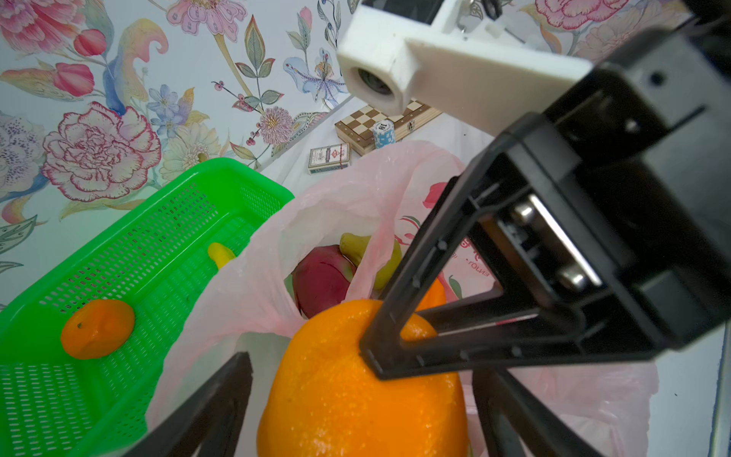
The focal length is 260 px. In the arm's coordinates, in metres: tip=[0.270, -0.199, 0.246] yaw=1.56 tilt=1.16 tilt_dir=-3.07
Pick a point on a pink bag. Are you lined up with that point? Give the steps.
Pink bag: pixel (374, 198)
Going straight down, the gripper lands at: (359, 370)
Gap right in the picture ≈ 0.006 m
Gap up in the picture ≈ 0.112 m
Picture right, in the arm's axes = (cos(yaw), sin(yaw)) = (cos(1.56), sin(1.56)) = (0.011, 1.000)
Picture up, in the arm's axes = (-sin(yaw), cos(yaw)) = (-1.000, 0.011)
Move = gap right × picture right + gap up × picture up = 0.006 × (0.011, 1.000) + 0.112 × (-1.000, 0.011) = (-0.112, 0.007) m
New position = tip + move = (0.270, -0.199) + (-0.112, 0.007) = (0.158, -0.192) m
Length of the move = √((-0.112)² + 0.007²) = 0.112 m
Lined up (within 0.02 m)? 0.112 ≥ 0.02, so no
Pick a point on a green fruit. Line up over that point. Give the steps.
Green fruit: pixel (354, 243)
Going straight down, the gripper lands at: (359, 370)
Gap right in the picture ≈ -0.036 m
Gap up in the picture ≈ 0.167 m
Picture right, in the arm's axes = (cos(yaw), sin(yaw)) = (cos(1.56), sin(1.56)) = (0.011, 1.000)
Picture up, in the arm's axes = (-sin(yaw), cos(yaw)) = (-1.000, 0.011)
Move = gap right × picture right + gap up × picture up = -0.036 × (0.011, 1.000) + 0.167 × (-1.000, 0.011) = (-0.167, -0.034) m
New position = tip + move = (0.270, -0.199) + (-0.167, -0.034) = (0.103, -0.233) m
Length of the move = √((-0.167)² + (-0.034)²) = 0.170 m
Lined up already (within 0.02 m)? 0.170 ≥ 0.02, so no
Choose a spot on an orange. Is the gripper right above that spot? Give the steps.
Orange: pixel (97, 329)
Going straight down, the gripper lands at: (359, 370)
Gap right in the picture ≈ -0.397 m
Gap up in the picture ≈ 0.100 m
Picture right, in the arm's axes = (cos(yaw), sin(yaw)) = (cos(1.56), sin(1.56)) = (0.011, 1.000)
Picture up, in the arm's axes = (-sin(yaw), cos(yaw)) = (-1.000, 0.011)
Move = gap right × picture right + gap up × picture up = -0.397 × (0.011, 1.000) + 0.100 × (-1.000, 0.011) = (-0.104, -0.396) m
New position = tip + move = (0.270, -0.199) + (-0.104, -0.396) = (0.166, -0.595) m
Length of the move = √((-0.104)² + (-0.396)²) = 0.409 m
Lined up (within 0.02 m)? 0.409 ≥ 0.02, so no
